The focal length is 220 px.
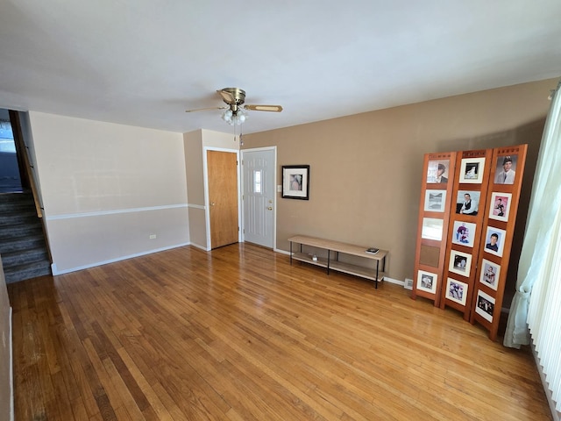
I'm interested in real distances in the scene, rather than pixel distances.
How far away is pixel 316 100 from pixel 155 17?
1857mm

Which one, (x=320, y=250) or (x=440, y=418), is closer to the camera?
(x=440, y=418)

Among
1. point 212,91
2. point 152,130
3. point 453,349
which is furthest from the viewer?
point 152,130

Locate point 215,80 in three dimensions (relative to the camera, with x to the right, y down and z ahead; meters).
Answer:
(-0.64, -1.27, 2.18)

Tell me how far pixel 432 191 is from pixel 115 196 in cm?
501

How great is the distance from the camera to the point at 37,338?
216 cm

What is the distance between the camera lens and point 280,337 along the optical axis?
2182mm

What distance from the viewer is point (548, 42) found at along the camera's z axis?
1574 mm

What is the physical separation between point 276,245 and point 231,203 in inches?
56.2

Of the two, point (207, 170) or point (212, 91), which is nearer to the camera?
point (212, 91)

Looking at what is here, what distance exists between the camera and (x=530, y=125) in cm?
225

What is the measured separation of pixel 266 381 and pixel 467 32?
2842 mm

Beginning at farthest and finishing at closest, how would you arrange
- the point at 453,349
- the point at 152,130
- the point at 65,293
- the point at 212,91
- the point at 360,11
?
the point at 152,130, the point at 65,293, the point at 212,91, the point at 453,349, the point at 360,11

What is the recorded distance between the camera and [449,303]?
8.48ft

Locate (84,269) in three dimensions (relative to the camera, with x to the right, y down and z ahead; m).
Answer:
(-3.31, 1.00, 3.75)

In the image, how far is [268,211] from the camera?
187 inches

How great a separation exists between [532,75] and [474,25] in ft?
4.35

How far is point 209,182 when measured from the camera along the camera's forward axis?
4605 millimetres

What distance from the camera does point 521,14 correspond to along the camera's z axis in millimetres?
1309

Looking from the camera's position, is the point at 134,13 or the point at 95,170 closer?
the point at 134,13

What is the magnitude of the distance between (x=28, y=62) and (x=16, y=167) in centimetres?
865

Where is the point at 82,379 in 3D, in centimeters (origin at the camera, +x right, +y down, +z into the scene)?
(-154, 131, 173)

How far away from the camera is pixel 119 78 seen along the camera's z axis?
214 cm
